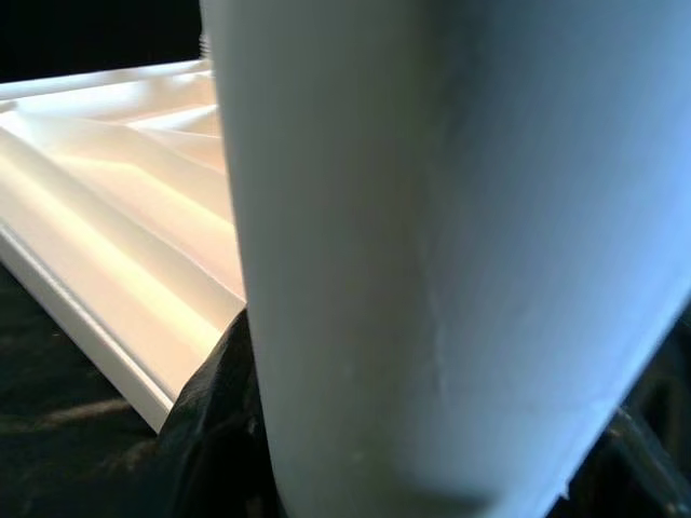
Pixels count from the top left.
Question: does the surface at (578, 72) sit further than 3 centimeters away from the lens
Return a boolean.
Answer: True

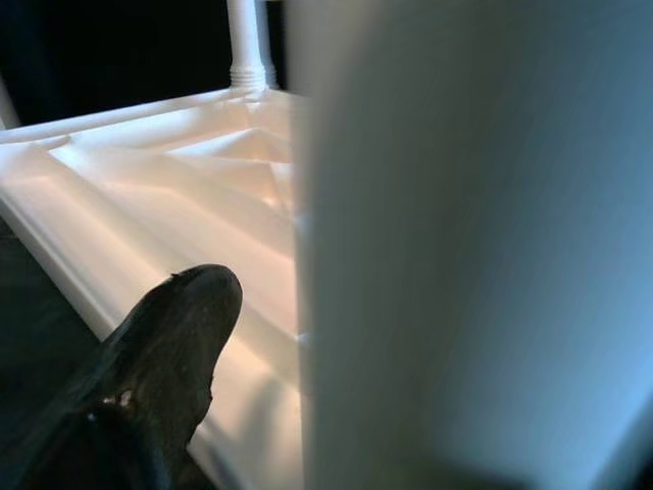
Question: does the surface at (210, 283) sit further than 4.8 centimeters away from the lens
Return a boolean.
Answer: True

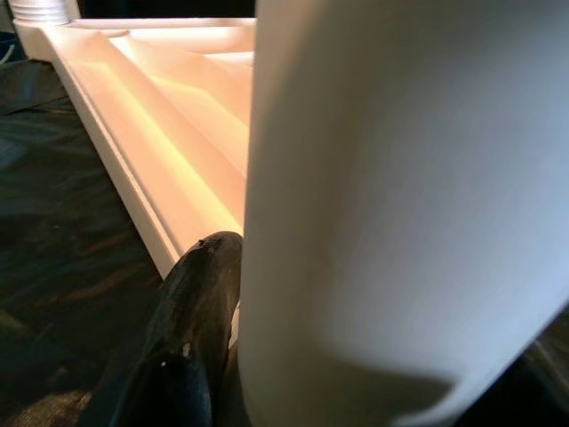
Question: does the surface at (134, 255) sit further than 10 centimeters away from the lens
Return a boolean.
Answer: True

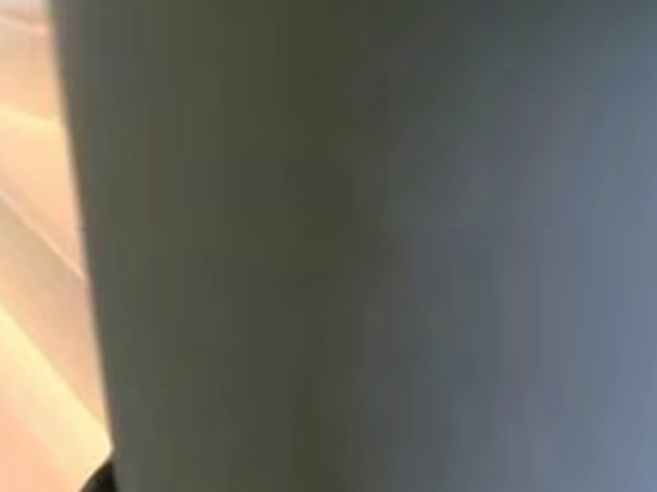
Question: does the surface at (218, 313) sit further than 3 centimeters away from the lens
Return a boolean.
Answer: True

